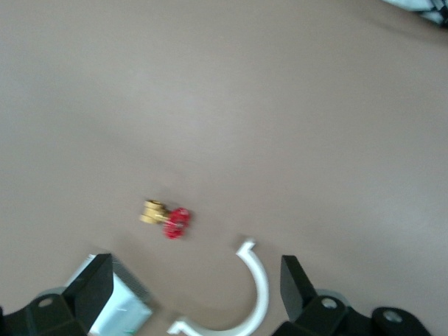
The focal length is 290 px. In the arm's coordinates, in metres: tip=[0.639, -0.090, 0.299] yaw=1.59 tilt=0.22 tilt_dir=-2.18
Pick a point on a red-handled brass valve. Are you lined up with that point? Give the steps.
Red-handled brass valve: pixel (164, 218)
Where the gripper would land: (241, 207)
Error right in the picture ≈ -0.122 m
Error up in the picture ≈ -0.015 m
Picture right, in the arm's axes = (cos(yaw), sin(yaw)) = (cos(1.59), sin(1.59)) = (-0.019, 1.000)
Picture up, in the arm's axes = (-sin(yaw), cos(yaw)) = (-1.000, -0.019)
Move = error right × picture right + error up × picture up = -0.122 × (-0.019, 1.000) + (-0.015) × (-1.000, -0.019) = (0.017, -0.122) m
New position = tip + move = (0.639, -0.090) + (0.017, -0.122) = (0.656, -0.212) m
Distance to move = √(0.017² + (-0.122)²) = 0.123 m
Lined up (within 0.02 m)? 0.123 ≥ 0.02, so no
